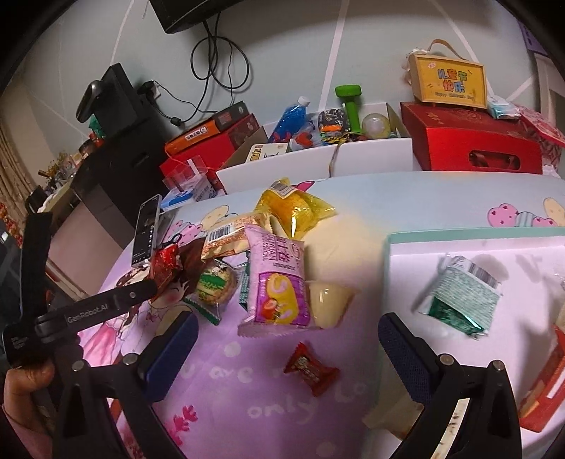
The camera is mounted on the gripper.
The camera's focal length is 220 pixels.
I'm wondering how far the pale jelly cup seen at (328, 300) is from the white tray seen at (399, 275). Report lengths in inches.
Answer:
3.0 inches.
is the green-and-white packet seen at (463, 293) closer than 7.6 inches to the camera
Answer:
Yep.
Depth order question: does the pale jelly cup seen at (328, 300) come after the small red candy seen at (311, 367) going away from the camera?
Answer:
Yep.
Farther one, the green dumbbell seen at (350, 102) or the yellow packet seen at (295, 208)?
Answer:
The green dumbbell.
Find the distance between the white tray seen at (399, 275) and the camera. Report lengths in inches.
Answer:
7.4 inches.
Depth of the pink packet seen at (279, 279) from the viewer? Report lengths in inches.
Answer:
6.7 inches.
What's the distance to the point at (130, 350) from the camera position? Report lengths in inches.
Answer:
9.3 inches.
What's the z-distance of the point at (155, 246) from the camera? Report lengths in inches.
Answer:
15.2 inches.
